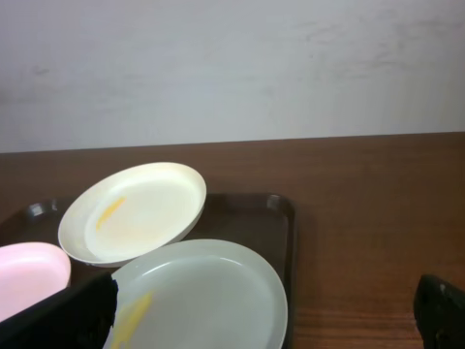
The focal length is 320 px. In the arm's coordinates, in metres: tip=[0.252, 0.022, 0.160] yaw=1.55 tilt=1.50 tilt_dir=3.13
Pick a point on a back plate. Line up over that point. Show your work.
Back plate: at (136, 213)
Going straight down, the gripper lands: below the picture
Offset right in the picture ≈ -0.193 m
Offset up in the picture ≈ 0.280 m
Picture right, in the arm's axes = (cos(yaw), sin(yaw)) = (cos(1.55), sin(1.55)) = (0.021, 1.000)
Picture up, in the arm's axes = (-sin(yaw), cos(yaw)) = (-1.000, 0.021)
Move = offset right × picture right + offset up × picture up = -0.193 × (0.021, 1.000) + 0.280 × (-1.000, 0.021) = (-0.284, -0.187) m
New position = tip + move = (0.252, 0.022) + (-0.284, -0.187) = (-0.032, -0.165) m
Distance to move = √((-0.284)² + (-0.187)²) = 0.340 m
Already lined up (within 0.02 m)? 0.340 ≥ 0.02, so no
